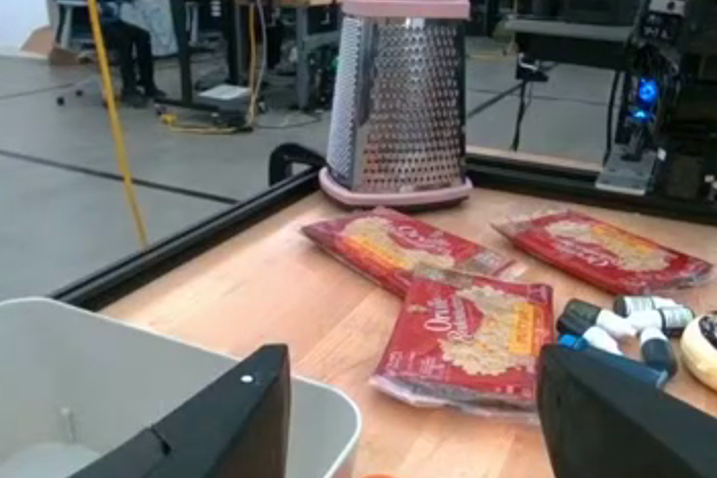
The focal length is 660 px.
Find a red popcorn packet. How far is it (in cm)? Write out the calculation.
Position in the image: (619, 262)
Opposite edges: (510, 218), (687, 287)
Span in the image = √((687 − 510)² + (287 − 218)²) = 190 px
True span ≈ 17.0 cm
Distance from the camera = focal length × true span ÷ span in the image = 660 × 17.0 ÷ 190 = 59.1 cm
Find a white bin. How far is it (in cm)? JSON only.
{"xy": [56, 364], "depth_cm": 31.7}
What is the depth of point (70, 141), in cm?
394.2
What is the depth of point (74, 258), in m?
2.529
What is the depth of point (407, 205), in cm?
66.8
